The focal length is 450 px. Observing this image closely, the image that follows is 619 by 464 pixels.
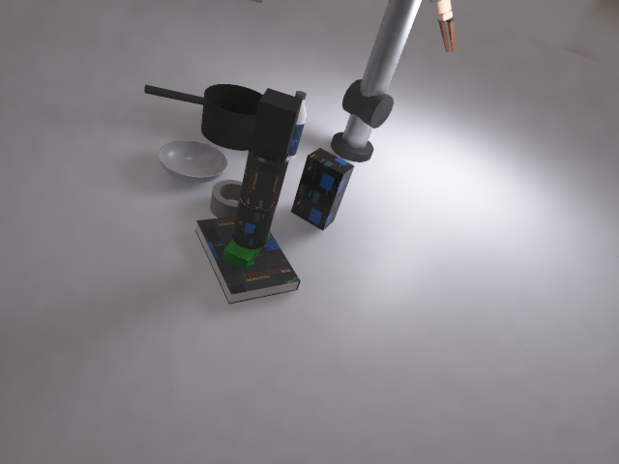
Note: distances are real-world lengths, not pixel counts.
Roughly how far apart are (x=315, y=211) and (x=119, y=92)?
77.6 centimetres

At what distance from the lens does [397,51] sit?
4.147 ft

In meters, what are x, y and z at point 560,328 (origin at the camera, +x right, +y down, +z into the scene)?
(0.602, 0.231, 1.072)

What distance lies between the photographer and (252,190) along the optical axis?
2.657 feet

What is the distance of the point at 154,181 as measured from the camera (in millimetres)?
1096

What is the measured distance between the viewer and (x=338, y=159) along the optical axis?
3.487ft

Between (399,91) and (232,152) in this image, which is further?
(399,91)

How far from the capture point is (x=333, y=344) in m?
0.85

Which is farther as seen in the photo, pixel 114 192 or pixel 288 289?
pixel 114 192

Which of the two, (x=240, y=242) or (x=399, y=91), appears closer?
(x=240, y=242)

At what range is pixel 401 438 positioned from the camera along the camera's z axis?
2.432 feet

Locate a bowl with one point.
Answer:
(192, 160)

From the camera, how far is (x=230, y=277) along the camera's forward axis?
2.880ft

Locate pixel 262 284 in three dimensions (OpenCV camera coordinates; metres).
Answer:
(-0.093, 0.104, 0.886)

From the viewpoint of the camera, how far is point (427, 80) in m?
2.37

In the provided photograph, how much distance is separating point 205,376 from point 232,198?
50.2 centimetres

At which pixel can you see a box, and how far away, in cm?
[275,125], 73.7 cm

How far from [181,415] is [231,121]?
2.692 feet

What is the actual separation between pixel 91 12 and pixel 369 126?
132.1 cm

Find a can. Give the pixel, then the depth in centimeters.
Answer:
(262, 182), 79.4 centimeters
